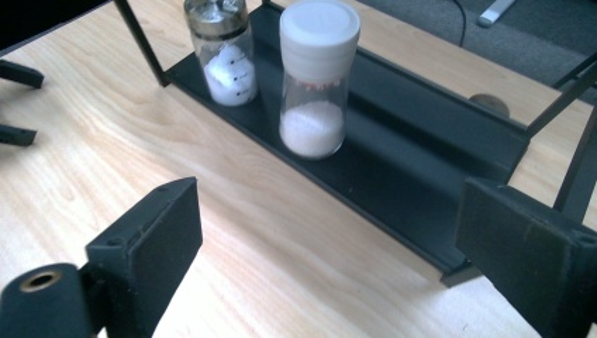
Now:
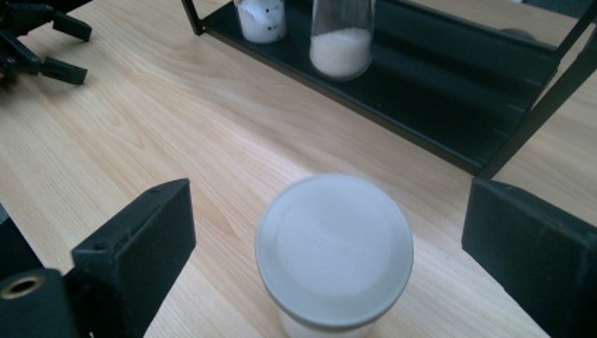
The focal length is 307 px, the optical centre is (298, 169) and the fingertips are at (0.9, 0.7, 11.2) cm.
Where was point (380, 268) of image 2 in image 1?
out of view
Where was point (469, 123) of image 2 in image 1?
[438, 214]
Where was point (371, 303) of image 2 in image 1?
out of view
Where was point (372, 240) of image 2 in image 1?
out of view
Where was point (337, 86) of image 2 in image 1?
[307, 166]
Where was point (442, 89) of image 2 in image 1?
[414, 171]
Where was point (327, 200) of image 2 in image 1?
out of view
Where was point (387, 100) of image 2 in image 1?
[359, 184]
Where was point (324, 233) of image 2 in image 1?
out of view
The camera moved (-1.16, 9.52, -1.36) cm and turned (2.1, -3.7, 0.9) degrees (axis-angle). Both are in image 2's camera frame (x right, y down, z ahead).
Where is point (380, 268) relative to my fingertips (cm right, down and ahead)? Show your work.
Match in image 1: out of view, so can't triangulate
Depth by eye ≈ 10.6 cm
Right of the camera = (x − centre x) × depth / focal length = (380 − 298) × 10.6 / 307 = 2.8 cm
Down from the camera = (y − centre y) × depth / focal length = (268 − 169) × 10.6 / 307 = 3.4 cm
From the fingertips = (right, down, depth) − fingertips = (2.8, 3.4, 10.6) − (0.9, 0.7, 11.2) = (1.9, 2.7, -0.6) cm
Between the fingers? no
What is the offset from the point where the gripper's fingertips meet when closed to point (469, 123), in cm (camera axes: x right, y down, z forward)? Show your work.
Match in image 1: (438, 214)
Lens distortion: small
Without the rotation = (438, 214) rotated by (-2.1, 3.7, -0.9) degrees = (464, 225)
Shift in y = 225 − 123 = 102 px
Pixels from centre = 225 − 169 = 56 px
Depth = (focal length × move down − pixels from centre × move ahead) / shift = (307 × 9.52 − 56 × (-1.36)) / 102 = (2922.64 − (-76.16)) / 102 = 2998.8 / 102 = 29.4 cm
Right of the camera = (x − centre x) × depth / focal length = (469 − 298) × 29.4 / 307 = 16.4 cm
Down from the camera = (y − centre y) × depth / focal length = (123 − 169) × 29.4 / 307 = -4.4 cm
From the fingertips = (right, down, depth) − fingertips = (16.4, -4.4, 29.4) − (0.9, 0.7, 11.2) = (15.5, -5.1, 18.2) cm
Between the fingers? no
